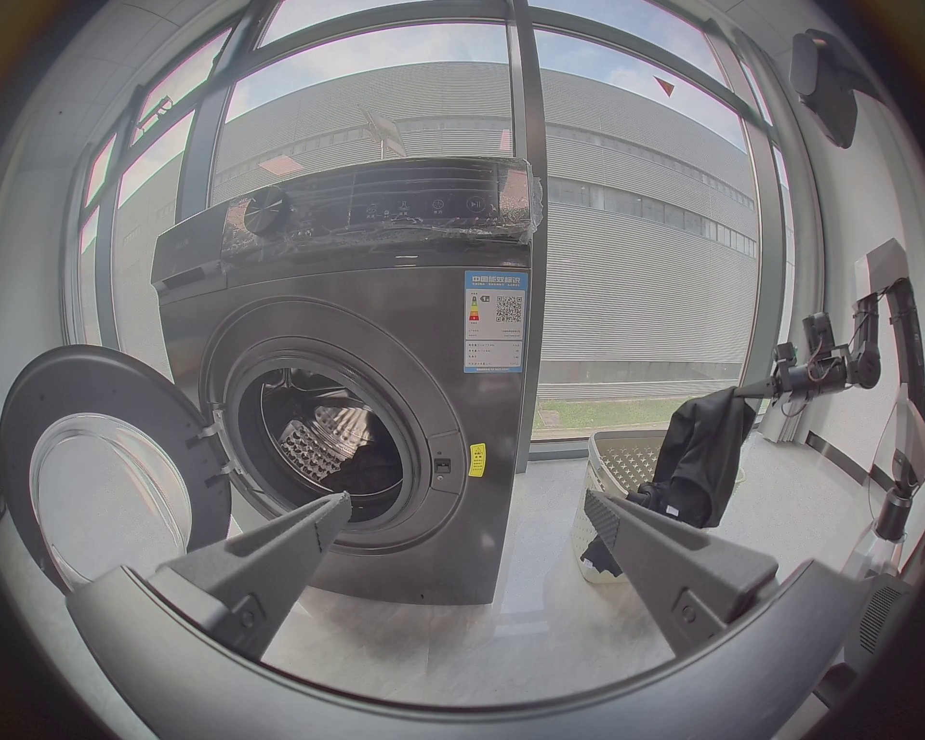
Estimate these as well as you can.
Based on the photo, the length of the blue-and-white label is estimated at 11.1 cm.
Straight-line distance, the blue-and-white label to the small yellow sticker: 18.0 cm.
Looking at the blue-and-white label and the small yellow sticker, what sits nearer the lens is the blue-and-white label.
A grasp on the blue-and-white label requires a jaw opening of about 6.4 cm.
